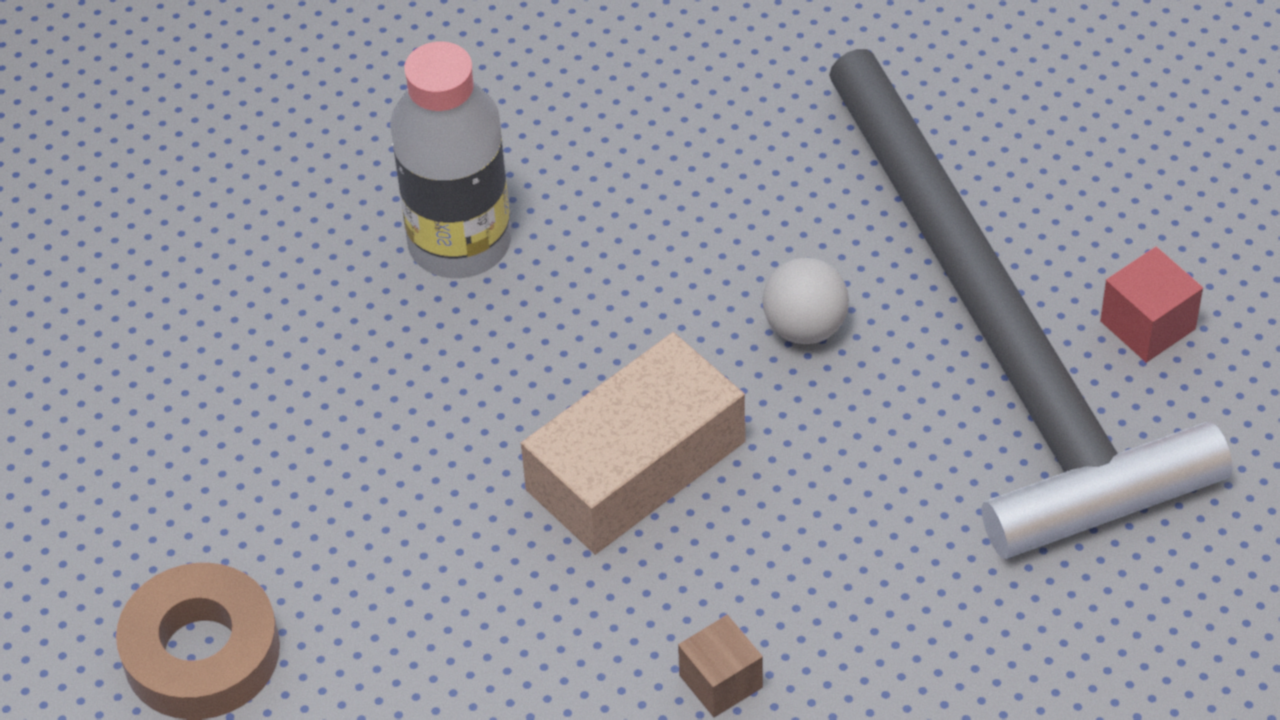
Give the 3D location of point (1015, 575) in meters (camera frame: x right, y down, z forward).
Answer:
(0.165, 0.095, 1.380)

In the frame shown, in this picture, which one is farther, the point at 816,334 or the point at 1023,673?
the point at 816,334

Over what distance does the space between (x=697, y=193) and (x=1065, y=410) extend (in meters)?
0.224

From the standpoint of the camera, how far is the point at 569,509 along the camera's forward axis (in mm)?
1385

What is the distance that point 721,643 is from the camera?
4.376 feet

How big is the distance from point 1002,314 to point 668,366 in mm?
158

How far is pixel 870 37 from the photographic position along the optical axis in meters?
1.576

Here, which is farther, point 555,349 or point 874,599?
point 555,349

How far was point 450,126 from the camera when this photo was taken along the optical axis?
55.75 inches

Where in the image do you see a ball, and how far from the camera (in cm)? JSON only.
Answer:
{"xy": [805, 300], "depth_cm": 143.1}

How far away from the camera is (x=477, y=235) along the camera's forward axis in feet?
4.821

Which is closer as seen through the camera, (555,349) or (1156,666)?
(1156,666)

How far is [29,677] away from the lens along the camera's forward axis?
4.478 ft

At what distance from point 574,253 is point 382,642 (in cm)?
23.1

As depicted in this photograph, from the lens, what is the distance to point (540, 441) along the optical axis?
138.5 centimetres

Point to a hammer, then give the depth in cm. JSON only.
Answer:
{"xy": [1022, 348], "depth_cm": 142.4}

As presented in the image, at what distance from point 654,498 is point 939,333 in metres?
0.165

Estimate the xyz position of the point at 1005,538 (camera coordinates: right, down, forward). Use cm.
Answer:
(15.9, 7.8, 136.8)

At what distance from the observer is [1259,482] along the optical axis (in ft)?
4.613
